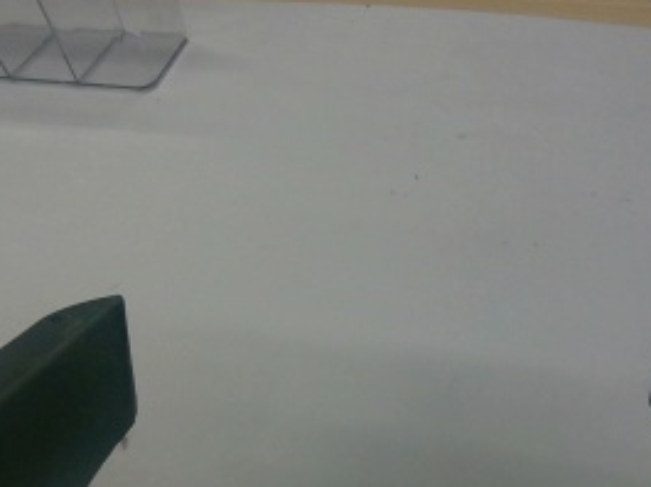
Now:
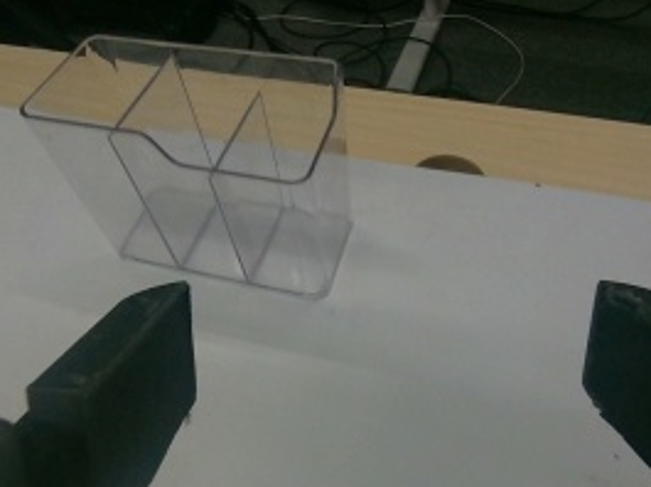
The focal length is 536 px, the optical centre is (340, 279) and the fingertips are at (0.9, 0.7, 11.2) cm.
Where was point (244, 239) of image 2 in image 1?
[77, 55]
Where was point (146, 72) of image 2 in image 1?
out of view
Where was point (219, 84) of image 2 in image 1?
out of view
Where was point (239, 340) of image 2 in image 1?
[65, 126]
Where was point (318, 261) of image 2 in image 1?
[148, 65]
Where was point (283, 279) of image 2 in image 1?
[113, 78]
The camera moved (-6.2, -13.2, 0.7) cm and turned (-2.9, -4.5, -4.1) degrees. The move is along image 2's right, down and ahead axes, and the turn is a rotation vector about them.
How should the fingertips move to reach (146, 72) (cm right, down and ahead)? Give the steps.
In image 1: out of view, so can't triangulate
Depth by eye ≈ 26.8 cm
Right of the camera = (x - centre x) * depth / focal length = (146 - 340) * 26.8 / 536 = -9.7 cm
Down from the camera = (y - centre y) * depth / focal length = (72 - 279) * 26.8 / 536 = -10.4 cm
From the fingertips = (right, down, depth) - fingertips = (-9.7, -10.4, 26.8) - (0.9, 0.7, 11.2) = (-10.6, -11.1, 15.6) cm
Between the fingers? no
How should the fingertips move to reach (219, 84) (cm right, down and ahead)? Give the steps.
In image 1: out of view, so can't triangulate
Depth by eye ≈ 26.5 cm
Right of the camera = (x - centre x) * depth / focal length = (219 - 340) * 26.5 / 536 = -6.0 cm
Down from the camera = (y - centre y) * depth / focal length = (84 - 279) * 26.5 / 536 = -9.6 cm
From the fingertips = (right, down, depth) - fingertips = (-6.0, -9.6, 26.5) - (0.9, 0.7, 11.2) = (-6.9, -10.3, 15.3) cm
Between the fingers? no
